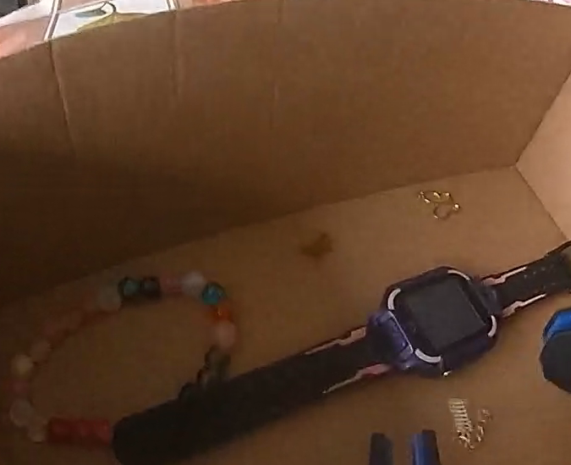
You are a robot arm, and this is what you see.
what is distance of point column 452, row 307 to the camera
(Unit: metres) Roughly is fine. Around 0.20 metres.
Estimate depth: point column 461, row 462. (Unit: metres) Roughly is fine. Around 0.17 metres.
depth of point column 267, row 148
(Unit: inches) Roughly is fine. Around 8 inches.
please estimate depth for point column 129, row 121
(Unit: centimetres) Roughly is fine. Around 16 centimetres.
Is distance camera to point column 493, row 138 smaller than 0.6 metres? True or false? True.
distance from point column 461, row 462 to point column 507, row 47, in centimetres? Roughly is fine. Around 17 centimetres.
